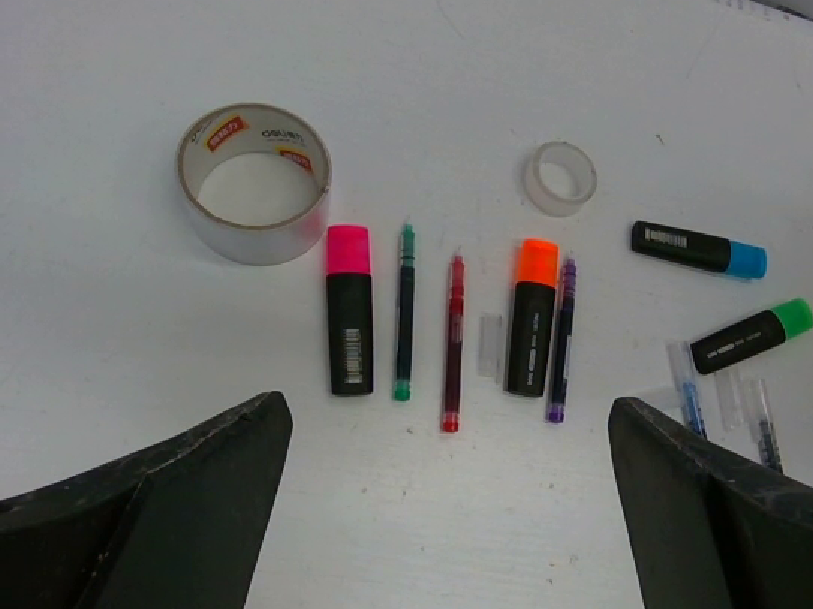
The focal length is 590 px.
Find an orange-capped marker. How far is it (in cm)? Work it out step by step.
Position in the image: (536, 273)
Opposite edges: (523, 393), (541, 240)
Apparent size = √((541 − 523)² + (393 − 240)²) = 154 px
Physical size ≈ 10.4 cm
Depth = focal length × physical size ÷ apparent size = 590 × 10.4 ÷ 154 = 39.8 cm
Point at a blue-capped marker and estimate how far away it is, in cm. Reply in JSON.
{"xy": [677, 246], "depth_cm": 42.4}
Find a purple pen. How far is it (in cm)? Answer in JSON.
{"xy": [563, 325], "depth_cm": 39.0}
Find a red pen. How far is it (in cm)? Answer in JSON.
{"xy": [457, 276], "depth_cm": 38.2}
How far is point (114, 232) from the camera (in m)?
0.34
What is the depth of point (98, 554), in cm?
7.6
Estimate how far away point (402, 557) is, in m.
0.33
